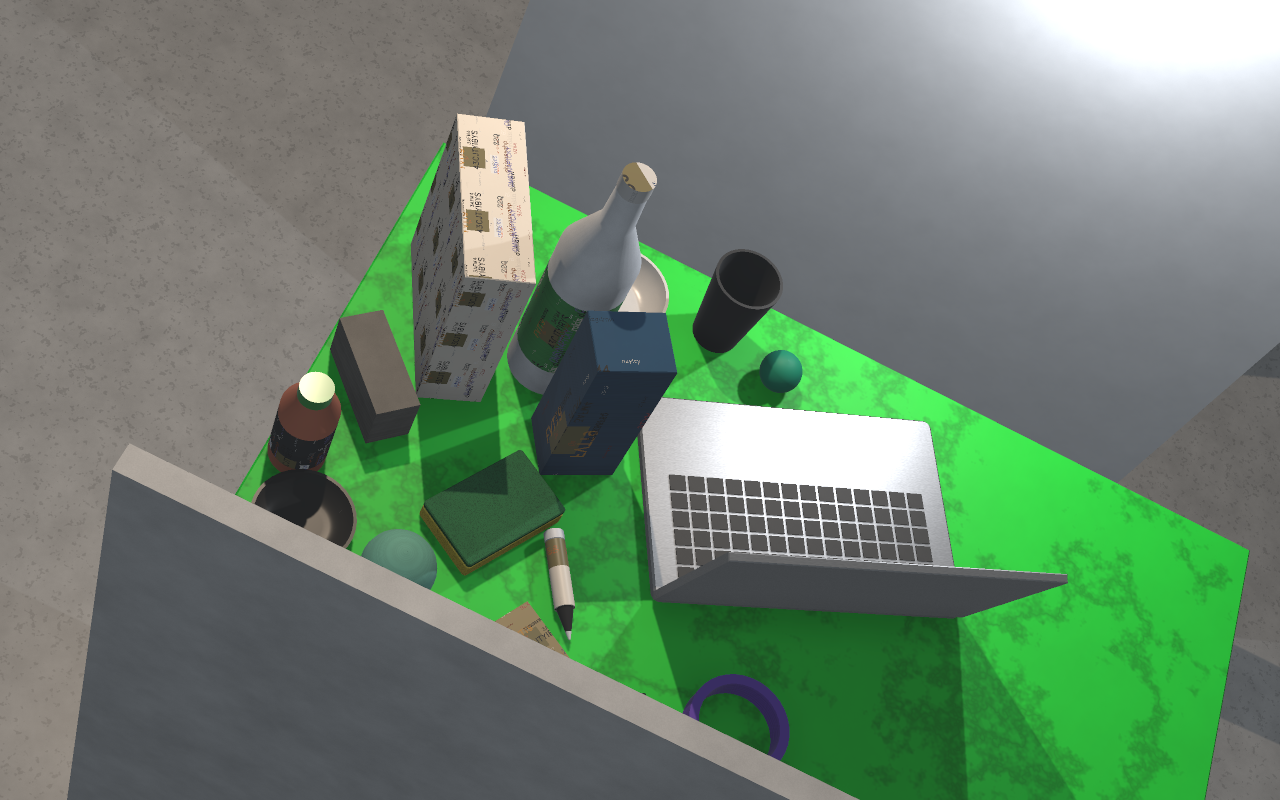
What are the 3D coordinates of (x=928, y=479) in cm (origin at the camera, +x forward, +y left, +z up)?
(179.5, -28.6, -7.9)

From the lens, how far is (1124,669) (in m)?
1.77

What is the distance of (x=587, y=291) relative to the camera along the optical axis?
1.57 meters

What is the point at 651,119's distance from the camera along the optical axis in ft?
7.17

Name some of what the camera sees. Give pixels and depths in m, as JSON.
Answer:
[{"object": "sponge", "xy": [491, 512], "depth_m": 1.613}, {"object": "ball", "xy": [780, 371], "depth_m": 1.771}]

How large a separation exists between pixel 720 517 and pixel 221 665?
605 mm

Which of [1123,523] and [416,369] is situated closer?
[416,369]

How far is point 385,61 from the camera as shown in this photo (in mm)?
2929

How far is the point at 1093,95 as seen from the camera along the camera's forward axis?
1.93 meters

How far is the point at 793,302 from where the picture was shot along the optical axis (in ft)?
7.73

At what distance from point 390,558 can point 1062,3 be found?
0.90 metres

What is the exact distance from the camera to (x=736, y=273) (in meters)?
1.78

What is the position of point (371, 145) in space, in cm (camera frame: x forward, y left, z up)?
(283.7, 42.1, 39.9)

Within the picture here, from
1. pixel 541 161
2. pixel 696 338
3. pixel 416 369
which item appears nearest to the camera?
pixel 416 369

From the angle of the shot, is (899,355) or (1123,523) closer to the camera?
(1123,523)

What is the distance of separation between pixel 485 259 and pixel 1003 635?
0.63 metres

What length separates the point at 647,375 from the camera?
1.54 m

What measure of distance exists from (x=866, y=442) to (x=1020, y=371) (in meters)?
0.58
